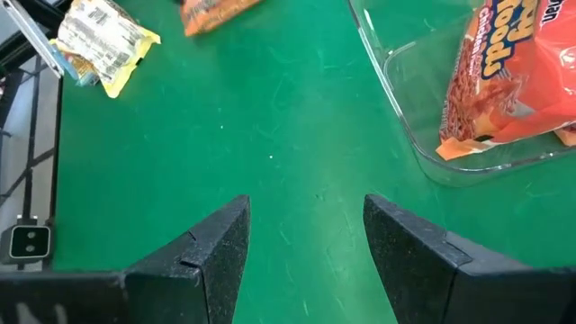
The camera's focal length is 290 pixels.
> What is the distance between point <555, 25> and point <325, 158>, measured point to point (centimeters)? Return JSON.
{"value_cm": 18.7}
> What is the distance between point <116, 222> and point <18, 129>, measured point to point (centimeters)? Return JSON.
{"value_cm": 297.5}
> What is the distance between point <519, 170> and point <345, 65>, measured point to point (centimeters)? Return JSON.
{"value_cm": 18.4}
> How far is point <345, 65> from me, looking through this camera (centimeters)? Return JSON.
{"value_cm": 31.1}
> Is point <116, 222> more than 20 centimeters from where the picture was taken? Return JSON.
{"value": true}
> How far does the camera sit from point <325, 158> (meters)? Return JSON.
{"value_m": 0.292}
